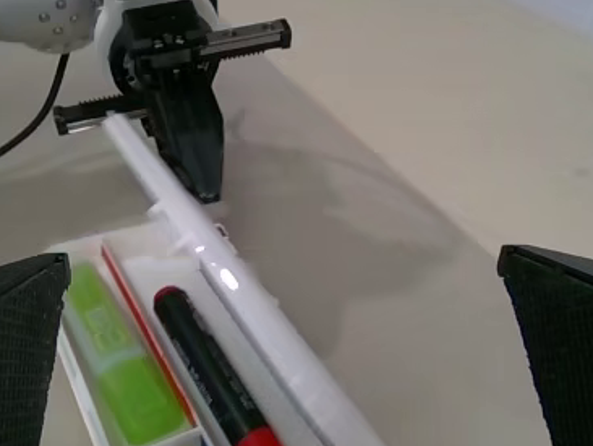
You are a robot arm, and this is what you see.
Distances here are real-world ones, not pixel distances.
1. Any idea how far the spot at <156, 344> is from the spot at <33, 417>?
It's about 9.1 inches.
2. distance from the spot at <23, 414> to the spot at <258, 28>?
11.3 inches
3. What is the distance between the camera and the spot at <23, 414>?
Maybe 3.1 inches.
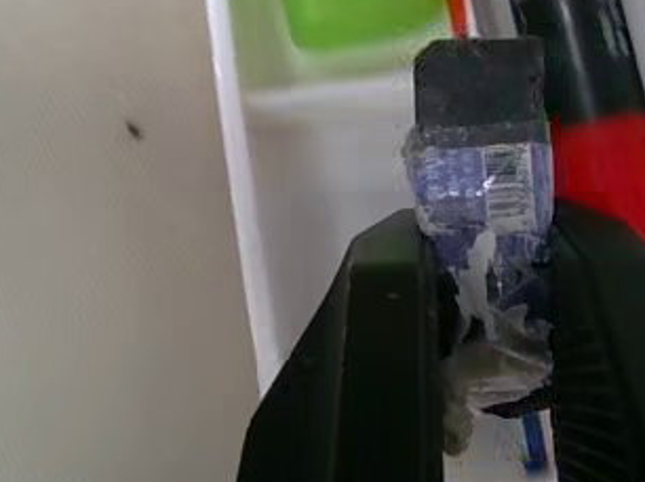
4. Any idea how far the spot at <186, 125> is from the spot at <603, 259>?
It's about 4.0 inches.
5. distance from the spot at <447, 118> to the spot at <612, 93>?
2.6 inches
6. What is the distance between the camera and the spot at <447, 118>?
Maybe 3.5 inches.
